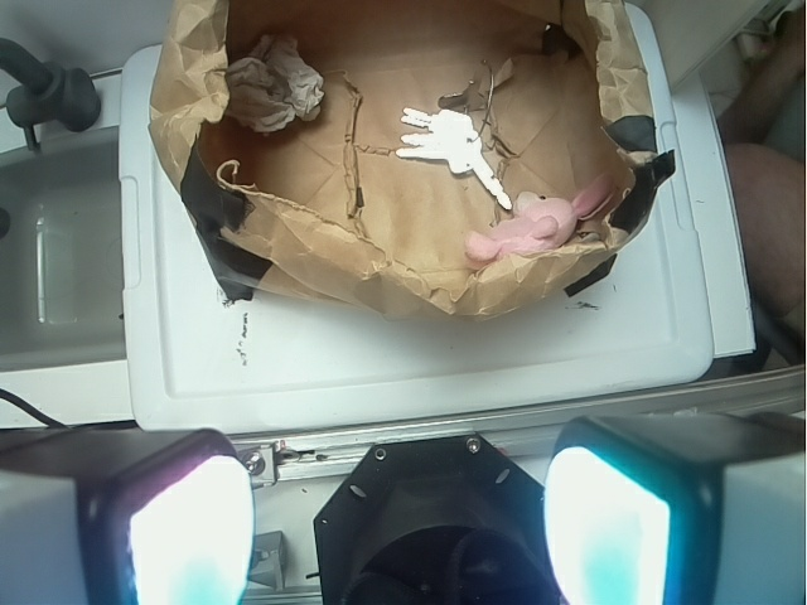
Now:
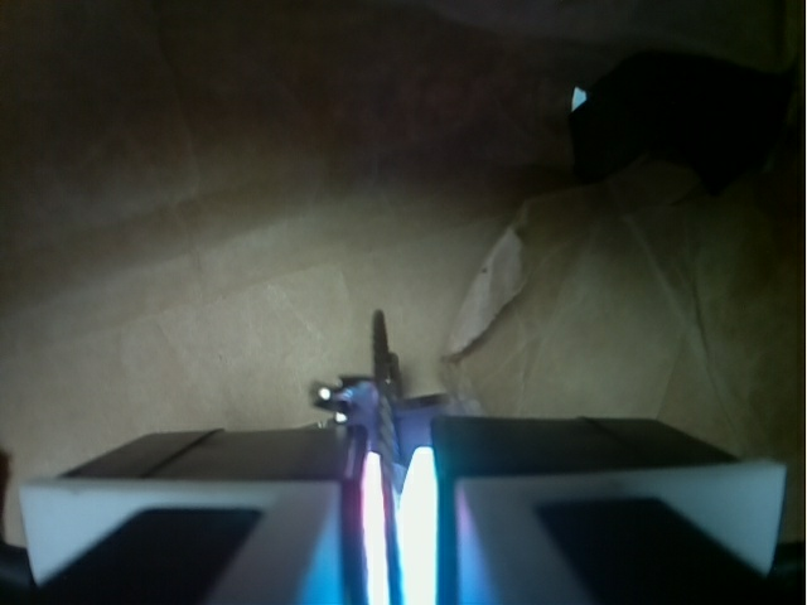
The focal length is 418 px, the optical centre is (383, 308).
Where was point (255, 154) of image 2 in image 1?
[446, 27]
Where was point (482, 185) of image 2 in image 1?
[511, 50]
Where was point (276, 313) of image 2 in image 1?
[442, 74]
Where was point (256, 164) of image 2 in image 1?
[446, 30]
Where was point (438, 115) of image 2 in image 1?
[502, 25]
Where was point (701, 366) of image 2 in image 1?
[562, 116]
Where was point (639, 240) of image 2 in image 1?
[554, 76]
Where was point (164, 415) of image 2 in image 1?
[408, 93]
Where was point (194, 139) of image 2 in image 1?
[432, 19]
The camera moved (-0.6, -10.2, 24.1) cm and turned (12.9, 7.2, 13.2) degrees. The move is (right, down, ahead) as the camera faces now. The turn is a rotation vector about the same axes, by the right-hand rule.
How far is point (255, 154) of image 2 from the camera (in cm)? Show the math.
Same point in image 1: (446, 27)
Lens distortion: too large to triangulate
Depth by eye: about 8.5 cm
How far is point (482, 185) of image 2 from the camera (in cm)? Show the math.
Same point in image 1: (511, 50)
Lens distortion: too large to triangulate
Depth by eye: about 9.4 cm
